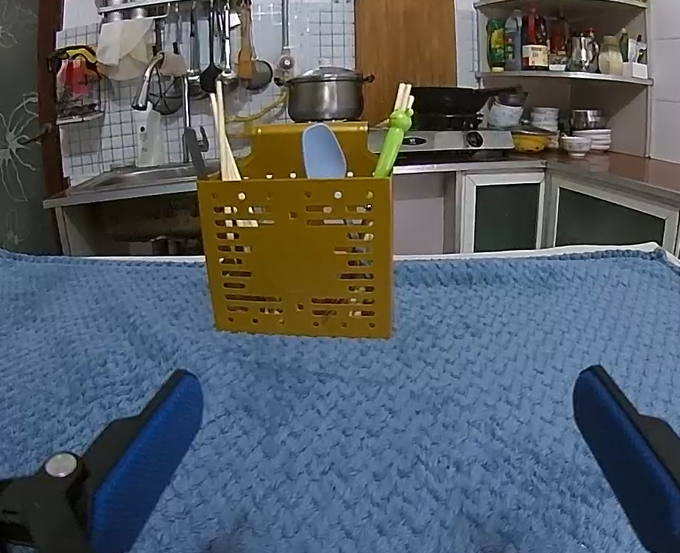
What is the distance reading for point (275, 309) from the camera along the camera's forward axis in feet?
1.217

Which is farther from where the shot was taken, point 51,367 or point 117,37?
point 117,37

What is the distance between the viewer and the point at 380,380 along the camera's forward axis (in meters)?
0.306

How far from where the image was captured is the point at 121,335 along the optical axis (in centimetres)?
36.8

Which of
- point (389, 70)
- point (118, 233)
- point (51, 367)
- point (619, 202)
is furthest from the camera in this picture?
point (389, 70)

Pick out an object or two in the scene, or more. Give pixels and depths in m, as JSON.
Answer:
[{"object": "light blue plastic spoon", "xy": [324, 152], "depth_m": 0.327}, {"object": "green frog-topped chopsticks", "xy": [393, 141], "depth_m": 0.355}, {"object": "pale wooden chopsticks", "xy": [224, 146], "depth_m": 0.382}]

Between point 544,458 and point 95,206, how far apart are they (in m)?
1.310

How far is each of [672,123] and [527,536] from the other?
1.735 metres

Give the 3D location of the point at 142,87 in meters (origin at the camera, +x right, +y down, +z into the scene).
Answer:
(-0.637, -0.574, 1.244)

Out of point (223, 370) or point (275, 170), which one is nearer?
point (223, 370)

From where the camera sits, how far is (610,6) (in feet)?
4.257

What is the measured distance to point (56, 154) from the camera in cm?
152.7

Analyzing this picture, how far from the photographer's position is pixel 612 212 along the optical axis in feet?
3.475

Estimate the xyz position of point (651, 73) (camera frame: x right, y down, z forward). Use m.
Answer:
(1.202, -0.770, 1.318)

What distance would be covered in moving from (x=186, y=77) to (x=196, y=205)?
524mm

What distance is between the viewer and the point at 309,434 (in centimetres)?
25.7

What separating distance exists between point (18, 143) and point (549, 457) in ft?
6.743

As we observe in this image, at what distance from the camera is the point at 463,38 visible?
1.677 metres
